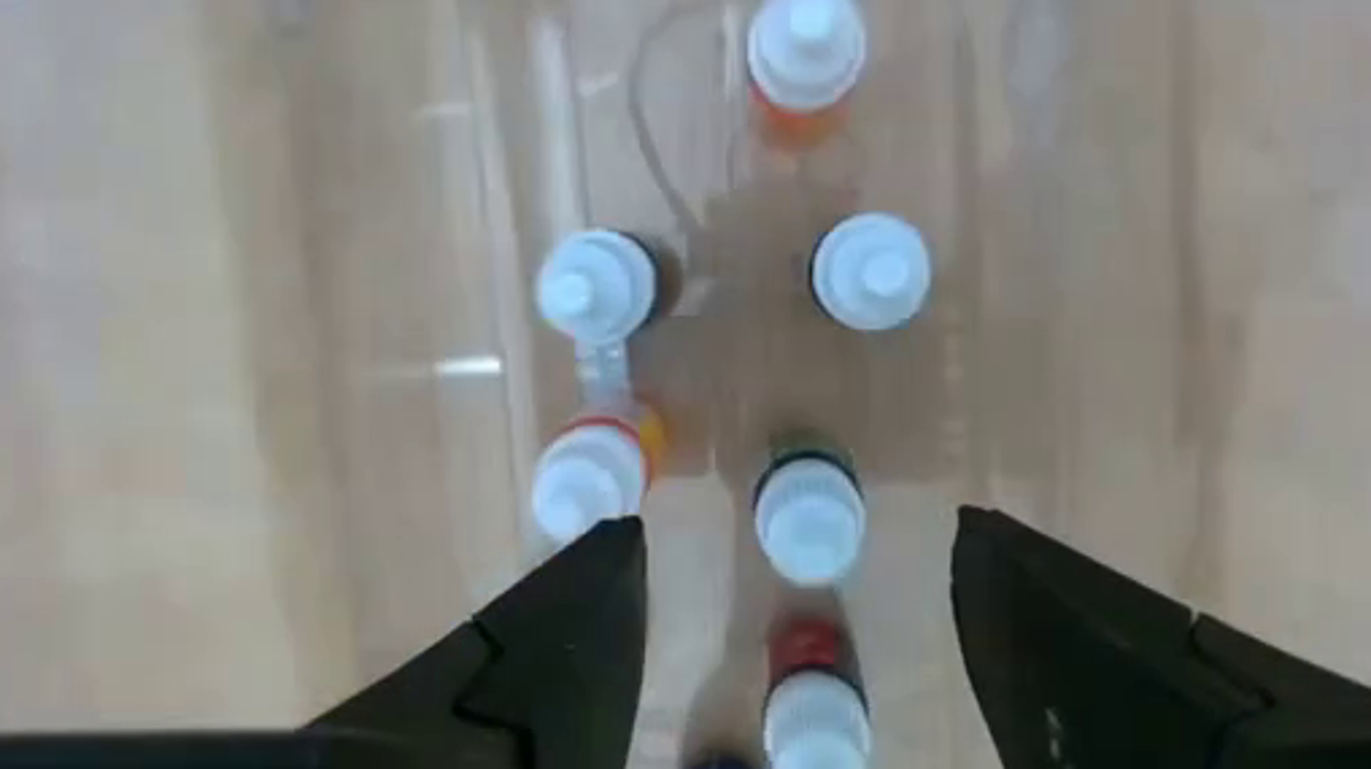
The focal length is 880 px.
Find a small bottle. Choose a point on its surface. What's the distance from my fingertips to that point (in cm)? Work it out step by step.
Where the fingertips would meet: pixel (792, 533), depth ≈ 11.0 cm
Small bottle: pixel (870, 254), depth ≈ 11.5 cm
Ahead = object depth - fingertip depth = 11.5 - 11.0 = 0.5 cm
Right of the fingertips ≈ 1.1 cm
Down from the fingertips ≈ -3.6 cm
Total distance = √(ahead² + right² + down²) = √(0.5² + 1.1² + (-3.6)²) = 3.8 cm
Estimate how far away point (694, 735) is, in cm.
17.8
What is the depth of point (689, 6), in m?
0.155
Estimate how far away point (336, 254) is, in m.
0.166
